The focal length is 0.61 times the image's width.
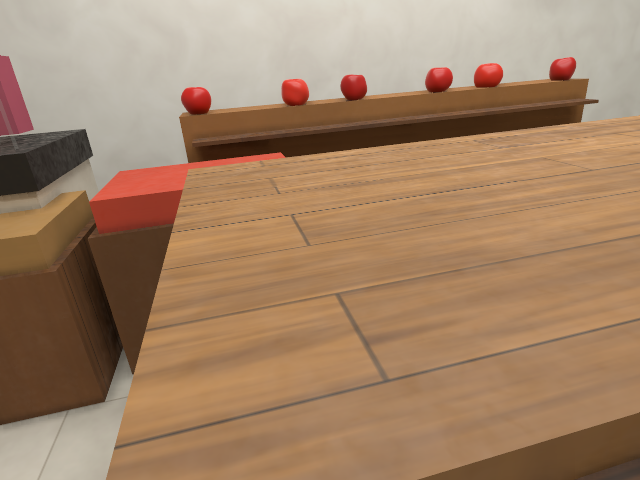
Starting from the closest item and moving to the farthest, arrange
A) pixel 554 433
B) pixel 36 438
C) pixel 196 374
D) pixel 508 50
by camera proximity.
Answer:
pixel 554 433 → pixel 196 374 → pixel 36 438 → pixel 508 50

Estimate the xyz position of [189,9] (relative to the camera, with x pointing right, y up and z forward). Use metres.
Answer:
(-0.884, 1.562, 2.679)

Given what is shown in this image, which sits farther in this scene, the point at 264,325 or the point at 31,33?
the point at 31,33

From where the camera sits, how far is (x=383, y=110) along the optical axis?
7.690 feet

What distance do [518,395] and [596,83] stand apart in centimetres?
443.1

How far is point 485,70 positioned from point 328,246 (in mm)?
2395

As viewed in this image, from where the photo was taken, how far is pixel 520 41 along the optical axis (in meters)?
3.332

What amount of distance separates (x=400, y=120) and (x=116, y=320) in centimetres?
174.8

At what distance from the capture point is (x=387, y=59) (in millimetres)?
3120

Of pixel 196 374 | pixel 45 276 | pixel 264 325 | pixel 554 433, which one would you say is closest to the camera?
pixel 554 433

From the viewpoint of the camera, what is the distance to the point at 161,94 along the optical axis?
282.6 cm

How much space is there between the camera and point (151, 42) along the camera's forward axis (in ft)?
8.845

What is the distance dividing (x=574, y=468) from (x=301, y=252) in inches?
14.31

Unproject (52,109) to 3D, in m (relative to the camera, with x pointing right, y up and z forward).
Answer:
(-1.826, 0.891, 2.699)

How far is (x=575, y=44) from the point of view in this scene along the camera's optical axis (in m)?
3.464

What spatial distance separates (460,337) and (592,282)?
183 mm

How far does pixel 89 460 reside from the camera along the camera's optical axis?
1.246 m

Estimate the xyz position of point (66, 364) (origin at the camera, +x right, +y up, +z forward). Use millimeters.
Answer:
(-885, -435, 1381)

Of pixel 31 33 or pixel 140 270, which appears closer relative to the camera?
pixel 140 270

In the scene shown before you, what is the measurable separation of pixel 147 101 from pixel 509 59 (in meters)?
2.948

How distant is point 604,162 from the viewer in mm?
857

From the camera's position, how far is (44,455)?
1275mm

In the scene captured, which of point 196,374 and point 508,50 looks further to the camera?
point 508,50
